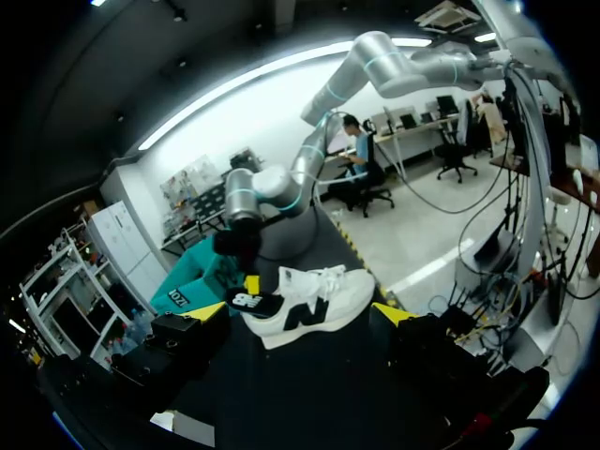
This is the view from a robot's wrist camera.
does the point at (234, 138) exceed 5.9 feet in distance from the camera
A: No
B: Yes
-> B
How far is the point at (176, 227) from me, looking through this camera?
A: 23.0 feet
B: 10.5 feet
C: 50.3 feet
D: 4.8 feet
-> B
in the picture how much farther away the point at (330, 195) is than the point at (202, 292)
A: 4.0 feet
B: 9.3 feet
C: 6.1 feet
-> B
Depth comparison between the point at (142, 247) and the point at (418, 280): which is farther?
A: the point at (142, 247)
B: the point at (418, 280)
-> A
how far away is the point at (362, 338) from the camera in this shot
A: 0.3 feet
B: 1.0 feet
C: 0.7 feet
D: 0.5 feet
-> B
